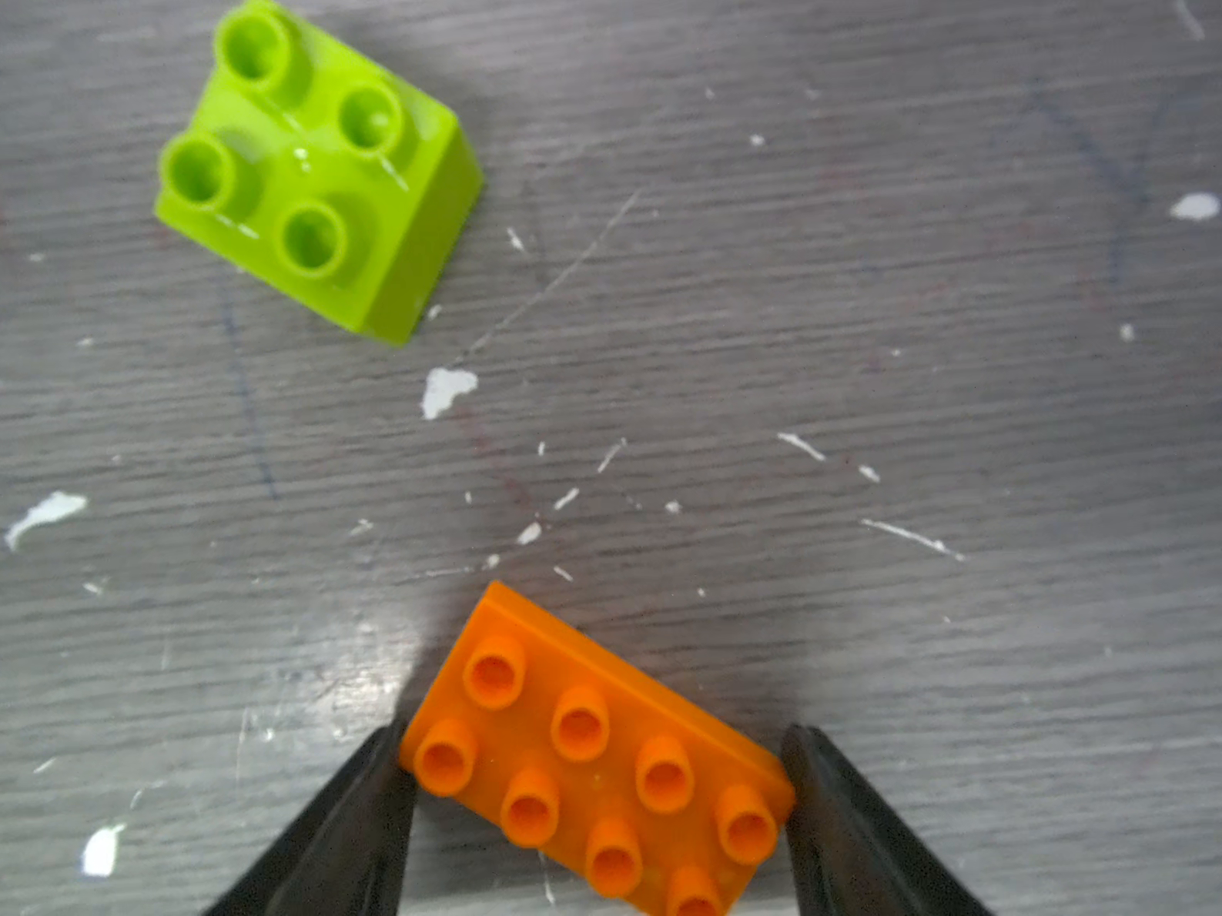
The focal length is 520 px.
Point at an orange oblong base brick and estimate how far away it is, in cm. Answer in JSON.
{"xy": [596, 763], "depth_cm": 8.4}
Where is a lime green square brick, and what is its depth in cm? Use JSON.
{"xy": [319, 170], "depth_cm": 6.8}
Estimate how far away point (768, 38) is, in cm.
8.5
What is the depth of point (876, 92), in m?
0.086
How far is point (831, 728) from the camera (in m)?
0.096
